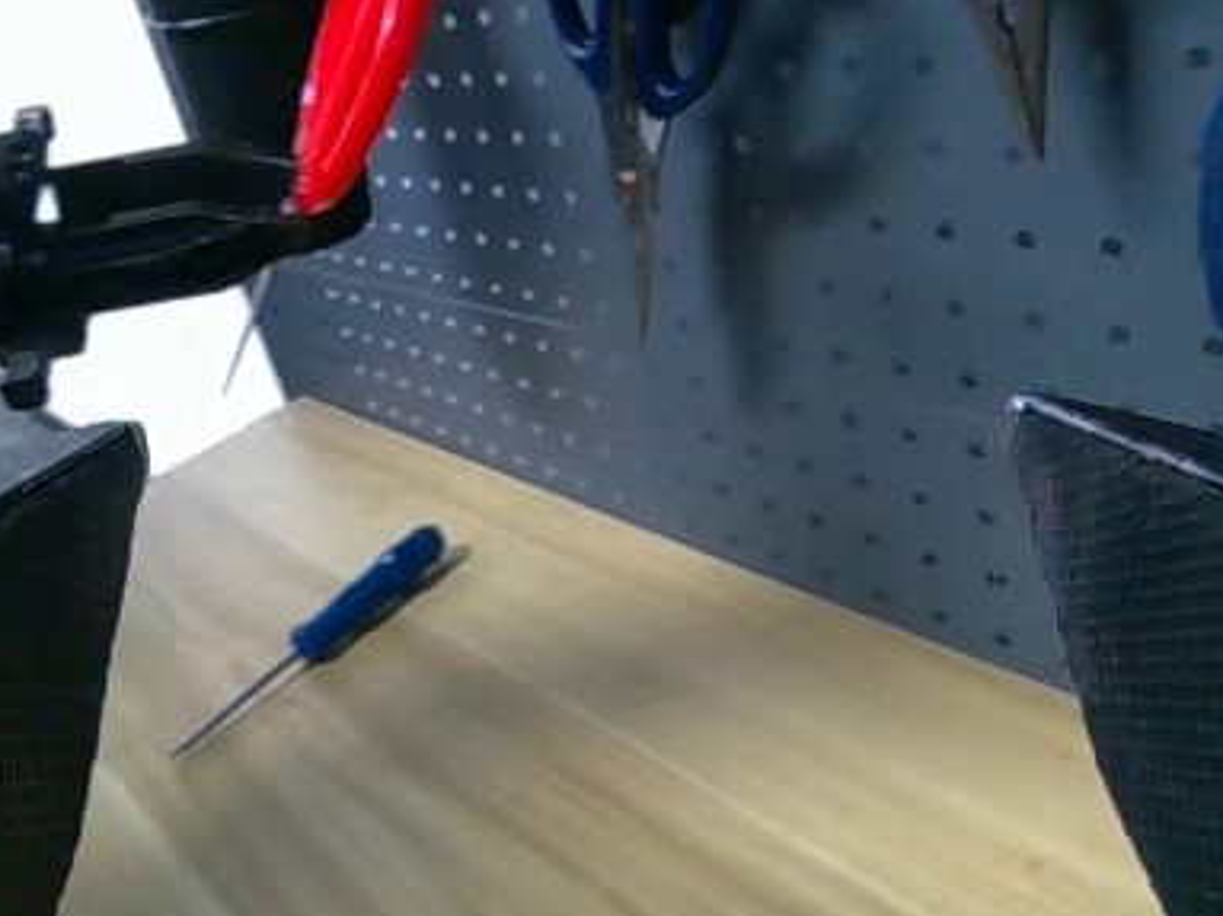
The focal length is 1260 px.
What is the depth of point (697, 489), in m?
0.511
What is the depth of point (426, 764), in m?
0.479
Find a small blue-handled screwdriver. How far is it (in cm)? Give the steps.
Pixel: (423, 560)
Opposite edges: (169, 751), (446, 540)
Size in the image = √((446 - 169)² + (751 - 540)²) = 348 px
True size ≈ 15.2 cm
Distance from the camera = focal length · true size / size in the image = 1260 · 15.2 / 348 = 55.0 cm
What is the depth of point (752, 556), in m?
0.506
